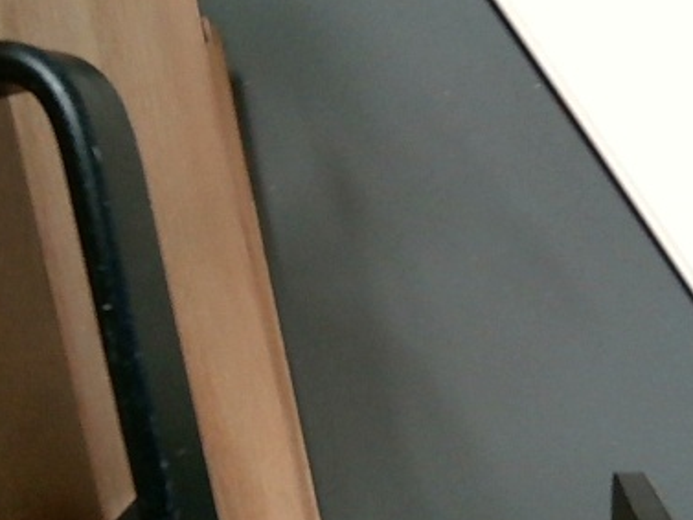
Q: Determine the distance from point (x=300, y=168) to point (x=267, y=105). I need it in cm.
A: Around 4.0 cm
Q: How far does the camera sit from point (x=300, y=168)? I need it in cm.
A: Around 40.6 cm
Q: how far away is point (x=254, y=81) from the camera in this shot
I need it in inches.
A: Around 16.0 in
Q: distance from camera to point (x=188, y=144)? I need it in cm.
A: Around 22.3 cm
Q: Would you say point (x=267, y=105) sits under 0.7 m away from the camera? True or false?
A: True
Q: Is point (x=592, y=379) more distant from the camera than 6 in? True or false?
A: True
